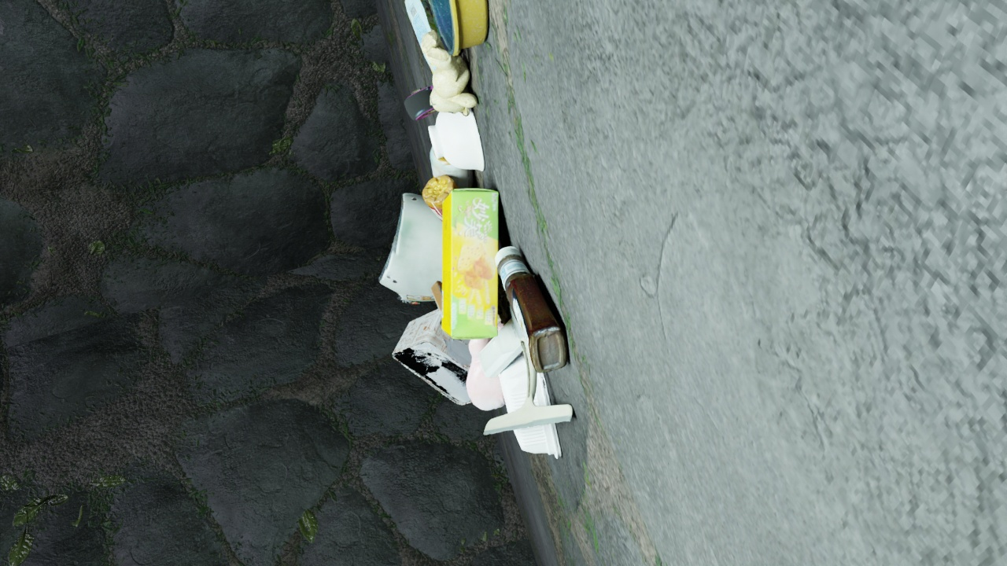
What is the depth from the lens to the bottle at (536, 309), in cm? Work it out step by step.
Edges: (506, 246), (557, 369)
Physical size across the line of sight ≈ 16.2 cm
Size in the image = sqrt((557 - 506)^2 + (369 - 246)^2) = 133 px
Focal length ≈ 720 px
Distance from the camera = focal length * physical size / size in the image = 720 * 16.2 / 133 = 87.7 cm
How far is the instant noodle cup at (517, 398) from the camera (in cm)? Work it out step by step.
Edges: (519, 357), (540, 454)
Physical size across the line of sight ≈ 15.8 cm
Size in the image = sqrt((540 - 519)^2 + (454 - 357)^2) = 99 px
Distance from the camera = focal length * physical size / size in the image = 720 * 15.8 / 99 = 114.9 cm
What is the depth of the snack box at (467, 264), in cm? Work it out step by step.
Edges: (471, 188), (469, 339)
Physical size across the line of sight ≈ 22.4 cm
Size in the image = sqrt((471 - 469)^2 + (339 - 188)^2) = 151 px
Distance from the camera = focal length * physical size / size in the image = 720 * 22.4 / 151 = 106.8 cm
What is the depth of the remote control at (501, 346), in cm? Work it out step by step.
Edges: (481, 367), (519, 334)
Physical size across the line of sight ≈ 7.6 cm
Size in the image = sqrt((519 - 481)^2 + (367 - 334)^2) = 50 px
Distance from the camera = focal length * physical size / size in the image = 720 * 7.6 / 50 = 109.4 cm
